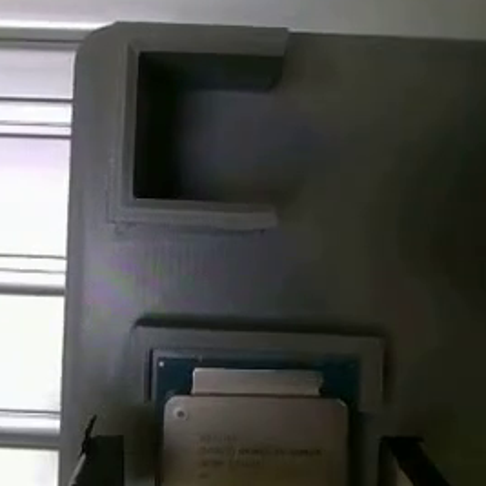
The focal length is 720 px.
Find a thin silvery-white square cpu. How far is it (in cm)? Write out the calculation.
Position in the image: (253, 477)
Endpoints: (159, 478), (346, 478)
Size in the image = 346 - 159 = 187 px
Real size ≈ 4.2 cm
Distance = focal length · real size / size in the image = 720 · 4.2 / 187 = 16.2 cm
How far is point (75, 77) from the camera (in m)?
0.177
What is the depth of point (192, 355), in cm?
16.4
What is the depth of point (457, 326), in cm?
17.4
